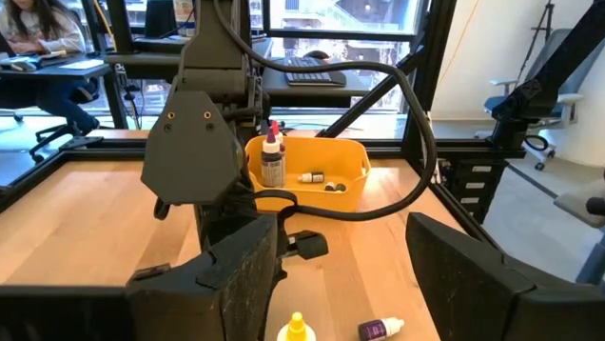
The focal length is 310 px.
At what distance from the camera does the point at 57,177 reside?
1.833ft

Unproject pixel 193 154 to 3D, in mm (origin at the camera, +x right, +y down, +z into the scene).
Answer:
(-72, -10, 204)

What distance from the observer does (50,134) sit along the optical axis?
2.528 meters

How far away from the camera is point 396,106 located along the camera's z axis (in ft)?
10.250

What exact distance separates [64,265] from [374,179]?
1.648ft

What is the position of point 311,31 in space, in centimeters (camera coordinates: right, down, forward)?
(9.2, -139.1, 309.7)

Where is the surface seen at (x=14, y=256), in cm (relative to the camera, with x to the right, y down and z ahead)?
(-36.4, 10.9, 38.9)

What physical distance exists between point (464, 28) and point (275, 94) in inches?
102.00

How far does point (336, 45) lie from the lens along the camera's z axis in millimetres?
3192

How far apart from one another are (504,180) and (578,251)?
76.7 cm

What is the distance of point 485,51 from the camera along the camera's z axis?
2858 mm

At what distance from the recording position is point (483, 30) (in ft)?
9.070

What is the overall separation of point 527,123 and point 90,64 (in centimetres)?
207.2

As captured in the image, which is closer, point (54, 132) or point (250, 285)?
point (250, 285)

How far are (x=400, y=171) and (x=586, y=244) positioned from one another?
1.778m

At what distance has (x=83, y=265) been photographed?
382 millimetres

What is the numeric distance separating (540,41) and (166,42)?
3.335m

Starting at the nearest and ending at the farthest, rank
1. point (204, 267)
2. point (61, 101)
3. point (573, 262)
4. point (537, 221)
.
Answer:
point (204, 267), point (573, 262), point (537, 221), point (61, 101)

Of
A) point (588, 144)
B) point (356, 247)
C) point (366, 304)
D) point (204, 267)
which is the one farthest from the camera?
point (588, 144)

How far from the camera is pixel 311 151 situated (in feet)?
1.894

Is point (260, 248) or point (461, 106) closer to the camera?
point (260, 248)

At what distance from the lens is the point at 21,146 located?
2.500 m

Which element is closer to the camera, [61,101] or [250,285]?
[250,285]
